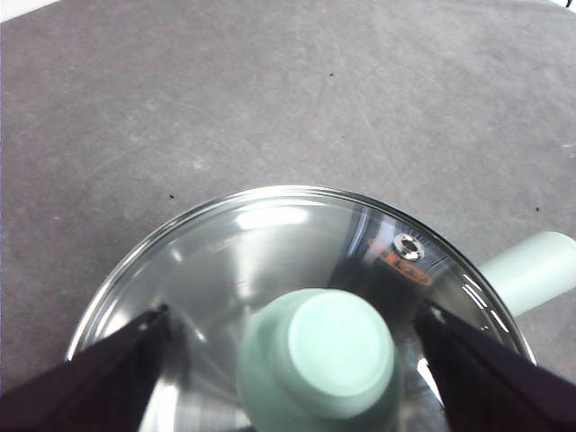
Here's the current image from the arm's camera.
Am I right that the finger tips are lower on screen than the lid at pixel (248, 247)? yes
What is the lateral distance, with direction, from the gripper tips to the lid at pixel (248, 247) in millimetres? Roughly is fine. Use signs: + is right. -19
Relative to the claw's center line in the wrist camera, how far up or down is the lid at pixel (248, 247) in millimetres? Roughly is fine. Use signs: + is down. -4
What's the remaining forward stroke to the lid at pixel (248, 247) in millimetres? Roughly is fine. 38
